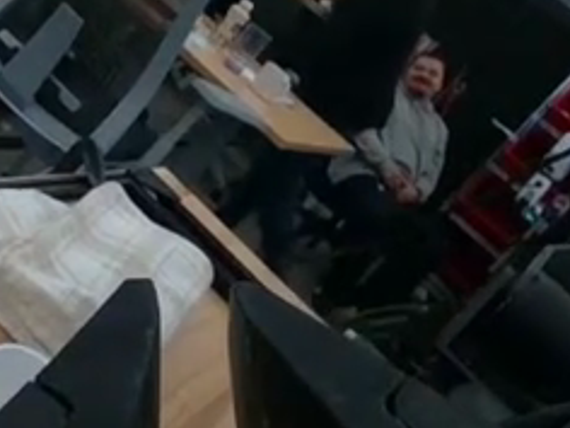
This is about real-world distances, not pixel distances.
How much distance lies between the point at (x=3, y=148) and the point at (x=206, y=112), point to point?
Approximately 3.4 feet.
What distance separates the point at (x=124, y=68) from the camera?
I'd say 6.4 feet.
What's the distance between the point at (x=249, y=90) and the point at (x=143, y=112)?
roughly 1.4 feet
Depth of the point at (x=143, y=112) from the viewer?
It's roughly 6.8 feet from the lens.
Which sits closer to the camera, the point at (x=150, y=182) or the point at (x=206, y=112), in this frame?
The point at (x=150, y=182) sits closer.
